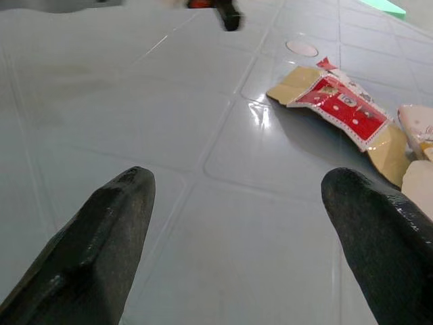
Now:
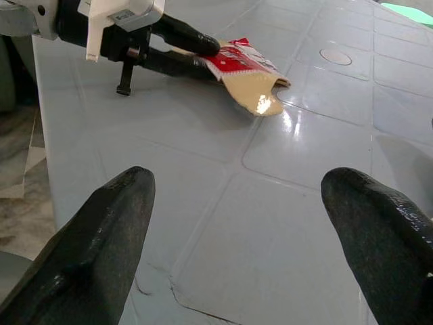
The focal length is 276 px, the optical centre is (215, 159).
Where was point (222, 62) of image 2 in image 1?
moved
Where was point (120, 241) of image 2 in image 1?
on the gripper
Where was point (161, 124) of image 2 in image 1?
[113, 133]
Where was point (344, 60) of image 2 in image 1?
[311, 52]
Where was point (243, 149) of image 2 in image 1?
[205, 155]
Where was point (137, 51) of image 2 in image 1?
moved
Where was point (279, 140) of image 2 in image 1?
[244, 142]
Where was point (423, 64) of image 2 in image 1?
[388, 53]
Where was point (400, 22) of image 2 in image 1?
[364, 11]
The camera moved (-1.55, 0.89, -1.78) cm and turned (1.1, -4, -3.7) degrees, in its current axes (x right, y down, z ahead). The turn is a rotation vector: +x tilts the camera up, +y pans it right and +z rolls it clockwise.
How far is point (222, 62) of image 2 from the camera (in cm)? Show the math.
Match in image 1: it moved, so can't triangulate
Estimated depth ≈ 28.2 cm
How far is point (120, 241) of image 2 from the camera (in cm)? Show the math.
Match in image 1: it moves with the camera, so can't triangulate
Estimated depth ≈ 7.0 cm
